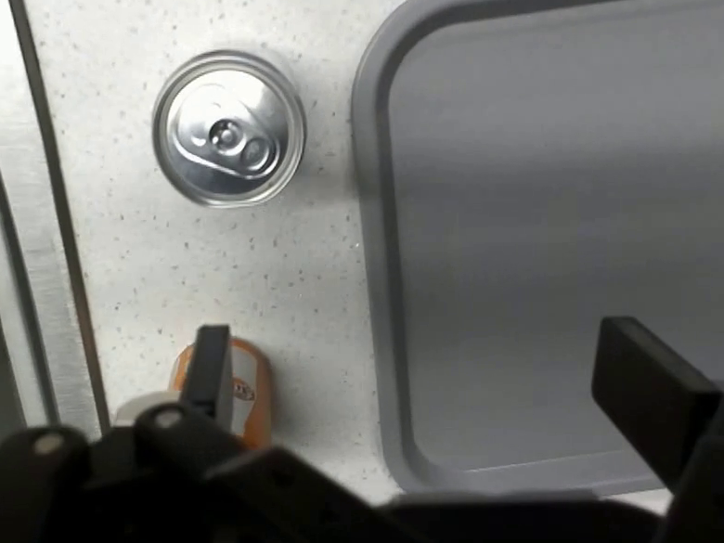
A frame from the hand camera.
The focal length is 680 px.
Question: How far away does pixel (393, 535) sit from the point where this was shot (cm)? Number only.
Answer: 8.1

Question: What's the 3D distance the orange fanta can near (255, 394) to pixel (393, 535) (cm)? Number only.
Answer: 28.8

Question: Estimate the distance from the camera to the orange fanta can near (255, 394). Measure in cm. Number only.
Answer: 36.1

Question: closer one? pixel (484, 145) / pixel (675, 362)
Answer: pixel (675, 362)

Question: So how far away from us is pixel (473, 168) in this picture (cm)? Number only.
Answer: 36.2

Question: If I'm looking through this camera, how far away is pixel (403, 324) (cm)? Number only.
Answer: 39.0

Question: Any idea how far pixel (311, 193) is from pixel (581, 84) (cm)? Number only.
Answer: 14.4

